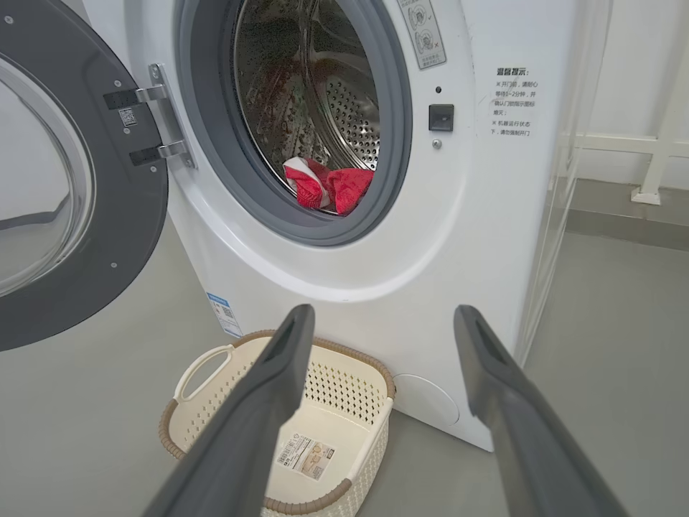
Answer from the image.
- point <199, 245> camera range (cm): 63
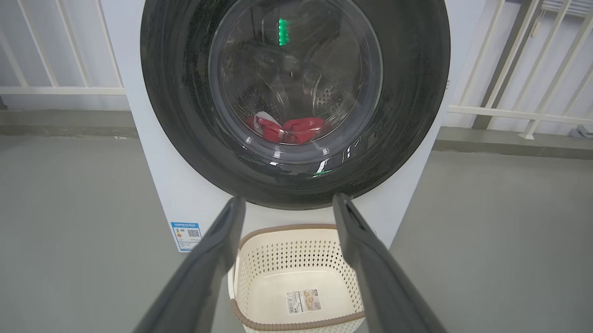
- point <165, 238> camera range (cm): 67
